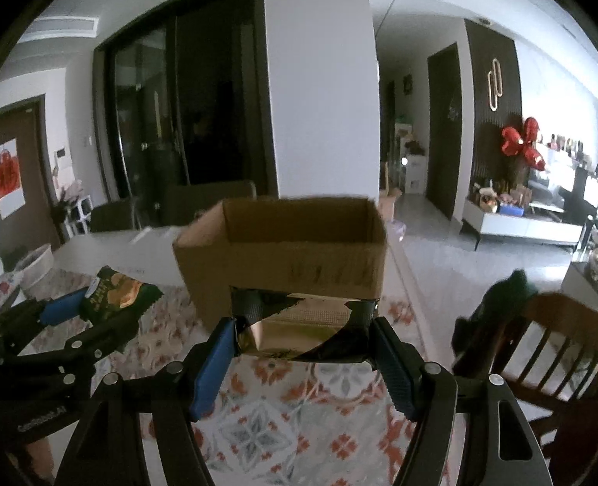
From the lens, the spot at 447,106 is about 207.7 centimetres away.
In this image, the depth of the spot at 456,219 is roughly 214.9 centimetres.
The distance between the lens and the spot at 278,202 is 34.6 centimetres.
